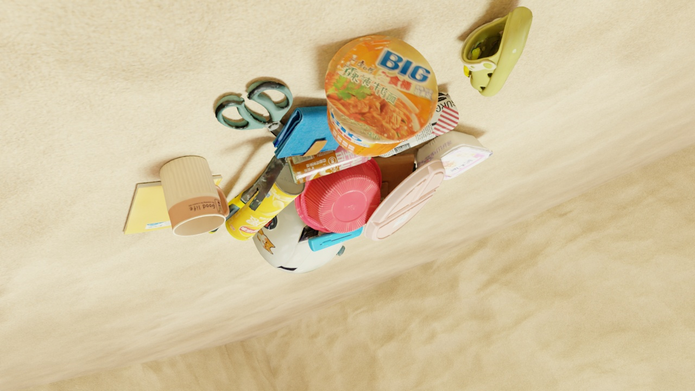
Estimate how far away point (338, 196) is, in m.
0.964
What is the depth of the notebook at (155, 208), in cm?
92.6
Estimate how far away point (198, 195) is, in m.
0.769
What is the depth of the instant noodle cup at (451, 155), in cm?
113.2
